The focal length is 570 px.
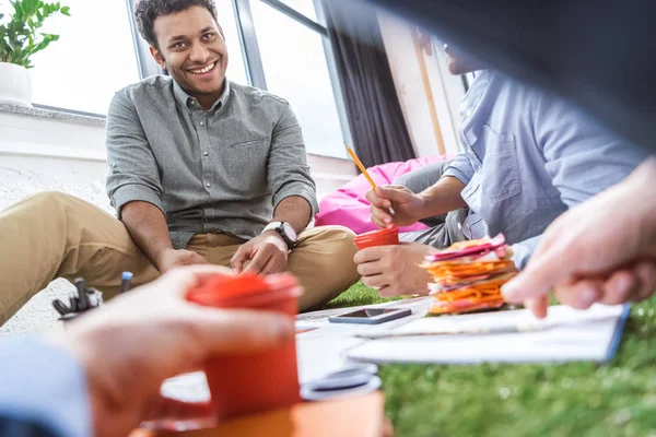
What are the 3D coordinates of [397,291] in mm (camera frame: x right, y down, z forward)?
(161, 169, 1335)

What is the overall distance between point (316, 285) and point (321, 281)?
0.02m

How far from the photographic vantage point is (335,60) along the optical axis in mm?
4324

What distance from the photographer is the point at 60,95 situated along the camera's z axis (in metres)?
2.29

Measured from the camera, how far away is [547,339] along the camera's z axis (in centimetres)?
65

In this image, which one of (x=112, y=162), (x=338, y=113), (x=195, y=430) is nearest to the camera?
(x=195, y=430)

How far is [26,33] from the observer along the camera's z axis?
6.20ft

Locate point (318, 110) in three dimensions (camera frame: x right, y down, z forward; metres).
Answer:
(-0.07, -0.79, 4.24)

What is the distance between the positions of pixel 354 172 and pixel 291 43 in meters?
1.04

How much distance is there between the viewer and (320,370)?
73cm

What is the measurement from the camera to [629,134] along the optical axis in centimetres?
41

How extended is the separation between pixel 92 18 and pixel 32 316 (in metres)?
1.33

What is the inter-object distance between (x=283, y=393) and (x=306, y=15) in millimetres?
4101

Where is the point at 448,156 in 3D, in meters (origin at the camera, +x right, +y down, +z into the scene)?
(0.67, -0.34, 3.17)

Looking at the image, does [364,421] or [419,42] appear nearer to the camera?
[364,421]

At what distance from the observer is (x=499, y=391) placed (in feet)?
1.72

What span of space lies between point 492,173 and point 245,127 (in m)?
0.99

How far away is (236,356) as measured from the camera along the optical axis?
0.51 metres

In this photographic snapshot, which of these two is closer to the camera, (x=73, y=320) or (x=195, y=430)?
(x=195, y=430)

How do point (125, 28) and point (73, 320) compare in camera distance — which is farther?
point (125, 28)

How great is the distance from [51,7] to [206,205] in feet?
2.72

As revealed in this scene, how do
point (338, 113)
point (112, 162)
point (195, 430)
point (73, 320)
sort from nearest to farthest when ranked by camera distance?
point (195, 430) → point (73, 320) → point (112, 162) → point (338, 113)

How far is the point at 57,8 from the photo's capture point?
1.90m
